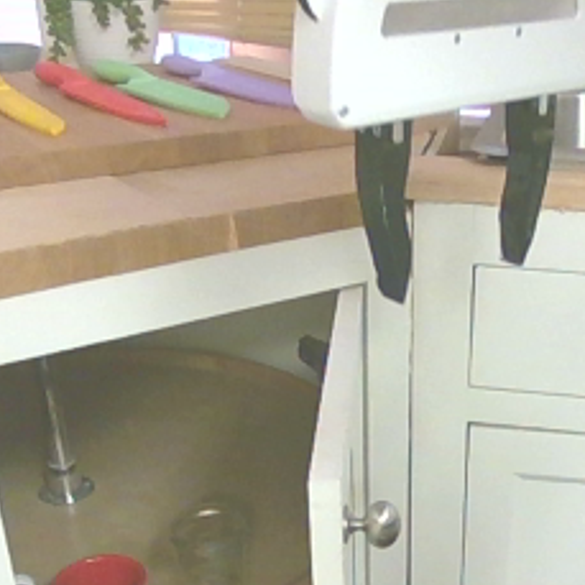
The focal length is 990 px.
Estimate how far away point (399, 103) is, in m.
0.475
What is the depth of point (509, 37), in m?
0.507
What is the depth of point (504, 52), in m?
0.508
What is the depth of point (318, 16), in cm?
44.1
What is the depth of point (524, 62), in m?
0.520
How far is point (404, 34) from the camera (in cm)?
46.2
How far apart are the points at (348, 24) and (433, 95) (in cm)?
6.3
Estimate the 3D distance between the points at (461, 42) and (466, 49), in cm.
0.5
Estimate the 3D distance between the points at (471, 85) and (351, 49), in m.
0.080
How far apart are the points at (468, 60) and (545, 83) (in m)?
0.062
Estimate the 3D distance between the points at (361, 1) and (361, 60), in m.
0.025
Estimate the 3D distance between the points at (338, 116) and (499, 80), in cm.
10.2
